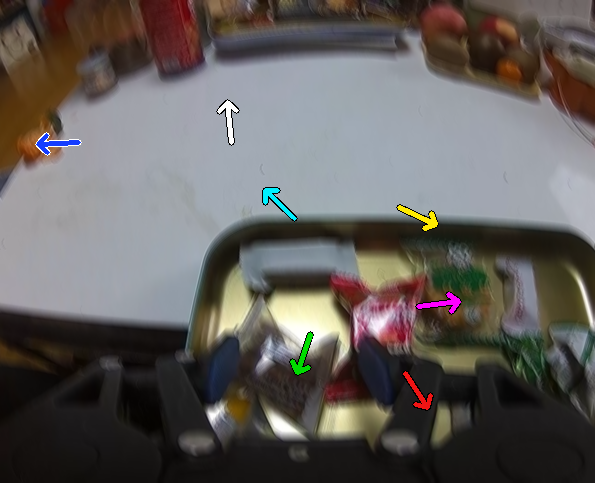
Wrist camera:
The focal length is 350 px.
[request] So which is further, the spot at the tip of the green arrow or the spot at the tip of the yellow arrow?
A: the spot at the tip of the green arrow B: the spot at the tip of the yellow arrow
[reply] B
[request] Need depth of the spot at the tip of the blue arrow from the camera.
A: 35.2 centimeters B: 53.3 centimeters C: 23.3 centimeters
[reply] A
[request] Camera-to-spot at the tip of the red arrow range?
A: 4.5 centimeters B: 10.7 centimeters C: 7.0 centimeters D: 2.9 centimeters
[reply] C
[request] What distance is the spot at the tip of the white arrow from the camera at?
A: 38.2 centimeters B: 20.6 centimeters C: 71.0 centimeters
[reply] A
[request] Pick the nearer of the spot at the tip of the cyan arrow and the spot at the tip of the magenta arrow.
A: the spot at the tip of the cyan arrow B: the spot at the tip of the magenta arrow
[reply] B
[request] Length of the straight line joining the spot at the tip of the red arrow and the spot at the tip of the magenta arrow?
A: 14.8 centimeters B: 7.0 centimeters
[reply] A
